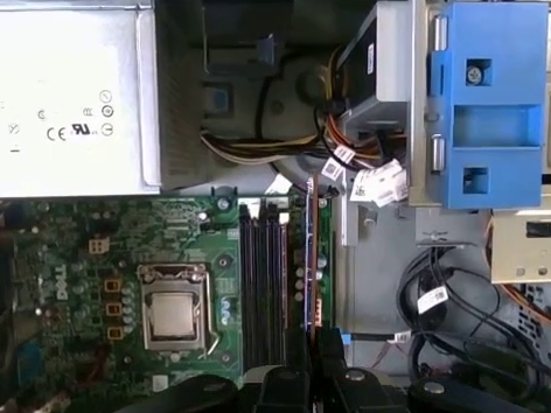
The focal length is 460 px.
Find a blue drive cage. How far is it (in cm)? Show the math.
Pixel: (487, 78)
Edge pixels: (485, 207), (489, 2)
Size in the image = √((489 − 485)² + (207 − 2)²) = 205 px
True size ≈ 8.1 cm
Depth = focal length × true size / size in the image = 460 × 8.1 / 205 = 18.2 cm
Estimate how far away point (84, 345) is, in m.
0.350
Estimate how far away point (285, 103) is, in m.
0.342
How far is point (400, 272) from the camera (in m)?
0.366
